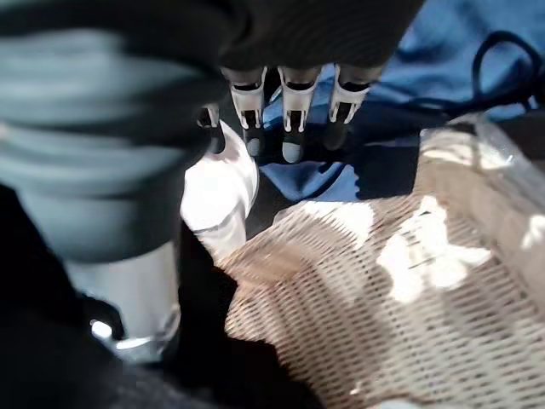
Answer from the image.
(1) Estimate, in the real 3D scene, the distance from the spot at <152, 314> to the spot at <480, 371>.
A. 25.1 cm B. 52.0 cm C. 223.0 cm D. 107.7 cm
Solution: A
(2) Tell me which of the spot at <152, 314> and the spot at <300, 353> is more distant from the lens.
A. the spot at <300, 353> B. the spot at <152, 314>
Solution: A
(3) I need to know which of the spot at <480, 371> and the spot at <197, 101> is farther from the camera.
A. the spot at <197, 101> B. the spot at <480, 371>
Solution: B
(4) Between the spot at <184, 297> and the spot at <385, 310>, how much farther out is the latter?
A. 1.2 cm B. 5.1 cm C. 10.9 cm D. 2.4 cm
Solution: C
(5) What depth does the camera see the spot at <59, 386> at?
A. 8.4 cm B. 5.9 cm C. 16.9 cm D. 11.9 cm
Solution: A
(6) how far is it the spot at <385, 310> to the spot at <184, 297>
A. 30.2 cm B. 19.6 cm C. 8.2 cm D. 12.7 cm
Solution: B
